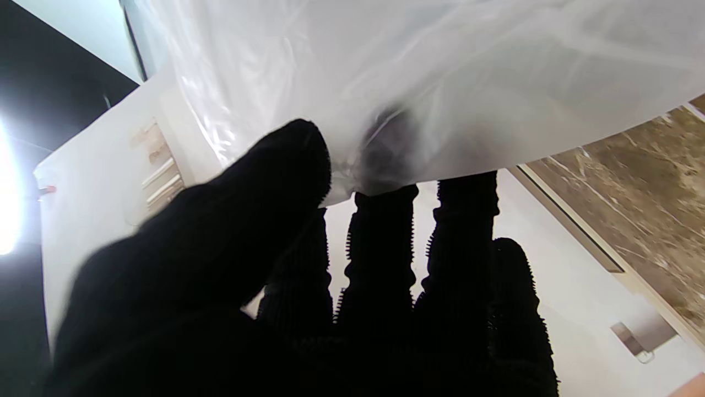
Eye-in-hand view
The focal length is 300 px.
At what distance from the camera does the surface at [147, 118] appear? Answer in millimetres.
It's 871 mm away.
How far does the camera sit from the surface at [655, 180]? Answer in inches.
11.1 in.
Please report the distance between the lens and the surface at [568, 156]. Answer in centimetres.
Maybe 37.9 cm.
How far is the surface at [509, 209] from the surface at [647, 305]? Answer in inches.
9.7 in or so.
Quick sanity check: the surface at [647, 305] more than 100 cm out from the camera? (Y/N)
N
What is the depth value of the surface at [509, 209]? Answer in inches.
Approximately 22.6 in.
